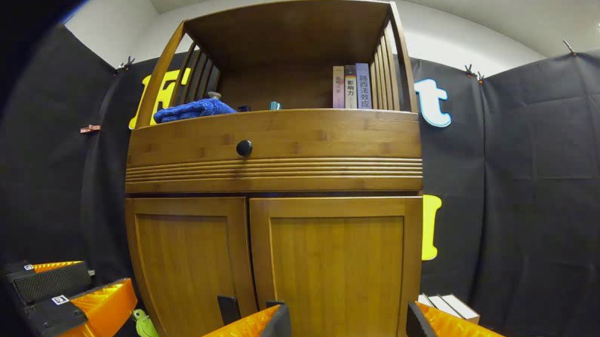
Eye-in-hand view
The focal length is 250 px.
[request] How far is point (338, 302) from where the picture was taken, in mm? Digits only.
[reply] 330
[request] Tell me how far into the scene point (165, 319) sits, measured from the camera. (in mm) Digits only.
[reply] 356
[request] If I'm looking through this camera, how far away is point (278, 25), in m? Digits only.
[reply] 0.584
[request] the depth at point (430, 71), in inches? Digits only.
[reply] 40.2
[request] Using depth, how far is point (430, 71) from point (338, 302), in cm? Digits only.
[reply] 122.9
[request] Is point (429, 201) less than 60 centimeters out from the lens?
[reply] no
